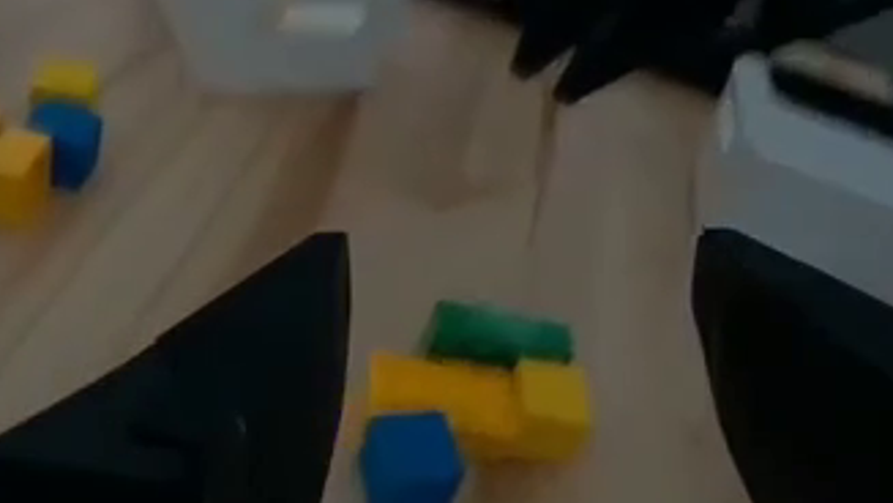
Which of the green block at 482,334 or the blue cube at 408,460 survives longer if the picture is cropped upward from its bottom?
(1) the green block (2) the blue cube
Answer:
1
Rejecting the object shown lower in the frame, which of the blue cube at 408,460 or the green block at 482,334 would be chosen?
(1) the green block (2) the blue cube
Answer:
1
